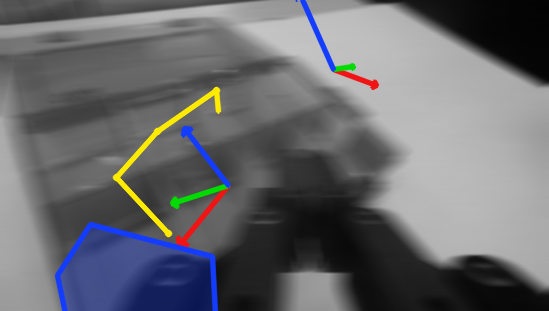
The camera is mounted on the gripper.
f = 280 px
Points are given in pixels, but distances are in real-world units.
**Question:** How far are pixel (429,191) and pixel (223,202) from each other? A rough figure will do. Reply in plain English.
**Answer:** Best guess: 7 inches.

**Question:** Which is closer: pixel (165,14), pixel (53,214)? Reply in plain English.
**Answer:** Pixel (53,214) is closer to the camera.

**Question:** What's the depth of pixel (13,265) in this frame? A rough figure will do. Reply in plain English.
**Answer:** Approximately 6 inches.

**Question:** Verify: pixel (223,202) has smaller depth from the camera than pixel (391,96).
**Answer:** yes

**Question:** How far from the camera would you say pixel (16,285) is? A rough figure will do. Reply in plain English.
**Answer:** Somewhere near 5 inches.

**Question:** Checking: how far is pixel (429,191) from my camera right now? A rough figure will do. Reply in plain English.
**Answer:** About 9 inches.

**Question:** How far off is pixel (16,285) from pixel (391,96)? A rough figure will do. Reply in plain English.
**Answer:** Roughly 13 inches in a straight line.

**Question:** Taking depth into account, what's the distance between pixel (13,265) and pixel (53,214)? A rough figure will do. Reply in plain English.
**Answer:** Somewhere around 2 inches.

